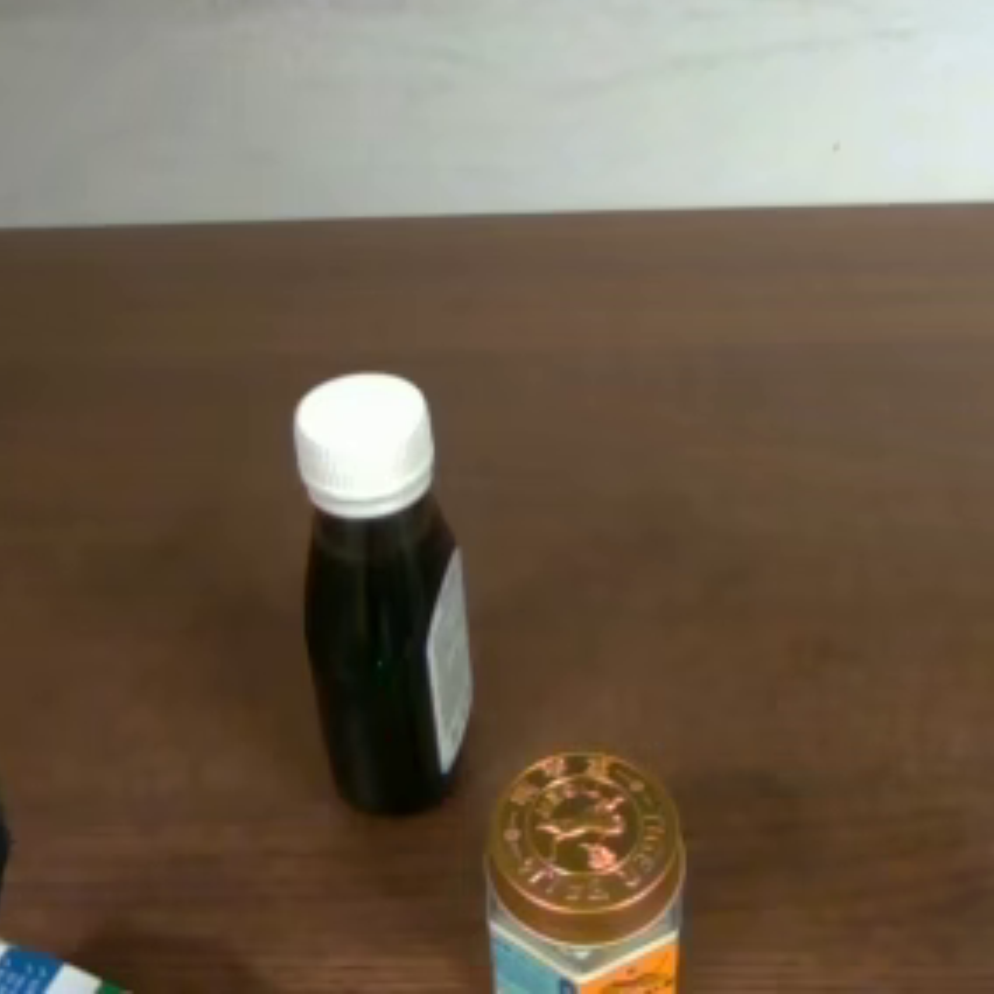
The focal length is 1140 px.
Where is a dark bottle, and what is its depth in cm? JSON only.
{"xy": [386, 593], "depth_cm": 25.8}
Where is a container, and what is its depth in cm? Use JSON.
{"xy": [589, 841], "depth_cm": 22.6}
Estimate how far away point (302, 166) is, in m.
0.603
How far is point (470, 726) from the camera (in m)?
0.319
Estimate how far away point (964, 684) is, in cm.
32.6
